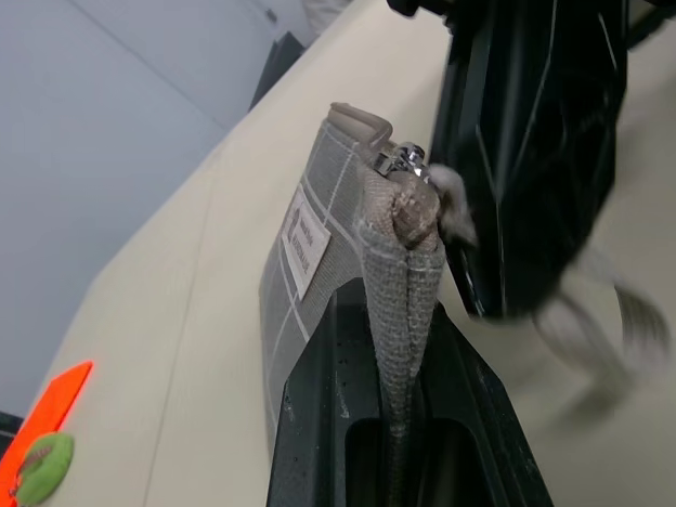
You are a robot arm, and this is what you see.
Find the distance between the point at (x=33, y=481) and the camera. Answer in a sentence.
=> That's 37.9cm.
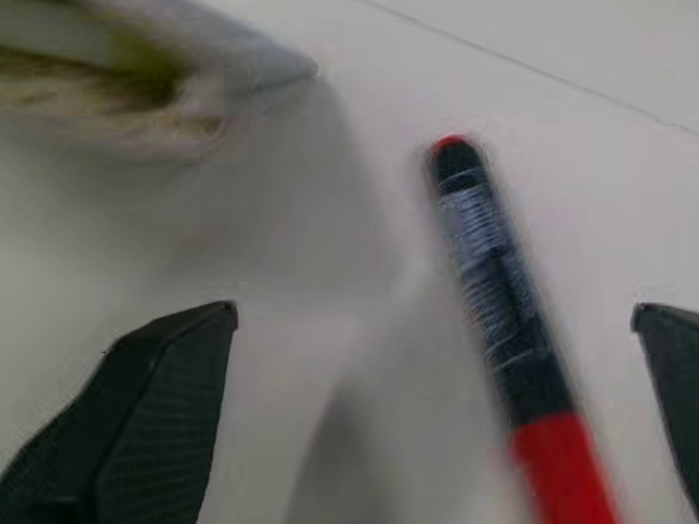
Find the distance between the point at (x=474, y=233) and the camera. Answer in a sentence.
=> That's 15.7cm.
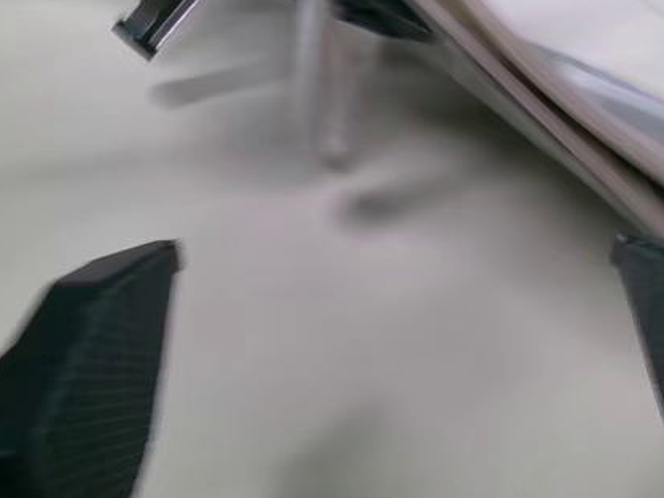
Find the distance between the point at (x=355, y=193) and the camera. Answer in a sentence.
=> That's 20.5cm.
